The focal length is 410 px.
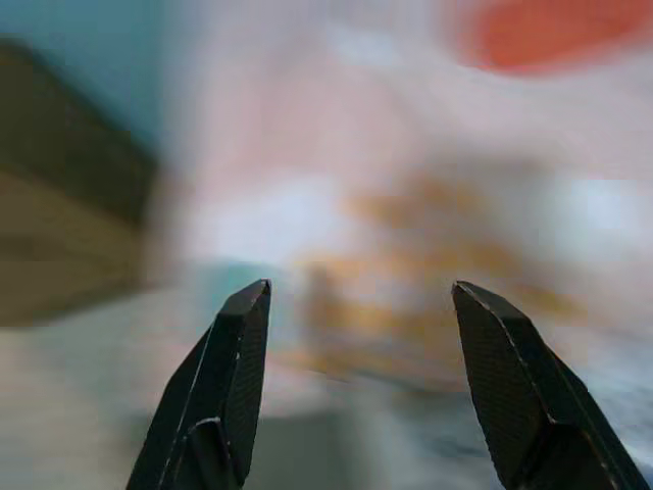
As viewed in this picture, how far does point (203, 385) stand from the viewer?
73 millimetres

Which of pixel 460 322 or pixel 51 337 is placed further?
pixel 51 337

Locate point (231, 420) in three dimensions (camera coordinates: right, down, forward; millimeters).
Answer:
(-17, 32, 73)

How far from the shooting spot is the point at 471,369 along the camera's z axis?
0.100 meters

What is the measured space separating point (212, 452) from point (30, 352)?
0.891 metres

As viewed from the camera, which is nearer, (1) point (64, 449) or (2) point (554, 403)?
(2) point (554, 403)

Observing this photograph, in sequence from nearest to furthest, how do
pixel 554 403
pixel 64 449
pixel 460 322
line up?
pixel 554 403 < pixel 460 322 < pixel 64 449

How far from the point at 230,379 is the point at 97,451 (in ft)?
2.590

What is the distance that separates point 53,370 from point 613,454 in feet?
2.914

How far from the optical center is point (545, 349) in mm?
81

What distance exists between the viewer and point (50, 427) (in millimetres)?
712

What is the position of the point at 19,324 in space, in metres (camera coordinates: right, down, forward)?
(-0.564, 0.155, 0.754)

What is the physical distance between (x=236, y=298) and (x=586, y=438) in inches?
2.86

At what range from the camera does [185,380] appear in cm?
7.5

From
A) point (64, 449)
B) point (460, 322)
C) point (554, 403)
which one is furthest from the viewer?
point (64, 449)

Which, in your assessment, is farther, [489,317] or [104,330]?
[104,330]

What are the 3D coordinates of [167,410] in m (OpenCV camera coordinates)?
(-0.027, 0.029, 0.070)

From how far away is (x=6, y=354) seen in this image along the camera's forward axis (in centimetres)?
77.2

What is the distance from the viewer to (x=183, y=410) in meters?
0.070

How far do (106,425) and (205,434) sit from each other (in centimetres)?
77.4

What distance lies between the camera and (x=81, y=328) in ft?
2.503

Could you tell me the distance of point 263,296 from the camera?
0.107 m
